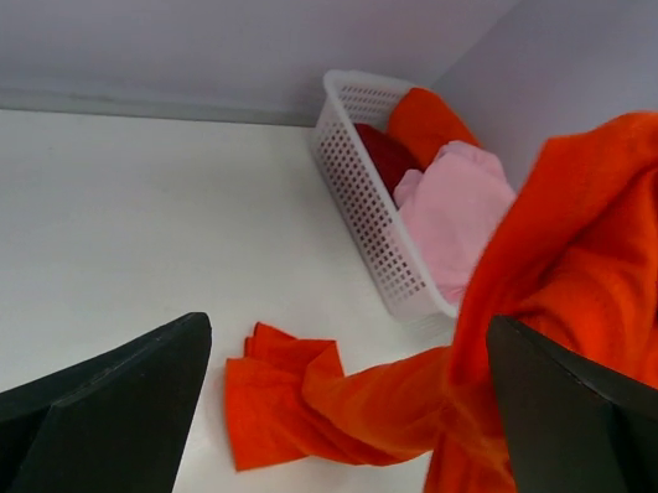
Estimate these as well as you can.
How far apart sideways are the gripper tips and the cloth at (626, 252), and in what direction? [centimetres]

8.8 centimetres to the right

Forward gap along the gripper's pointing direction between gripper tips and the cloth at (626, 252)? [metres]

0.019 metres

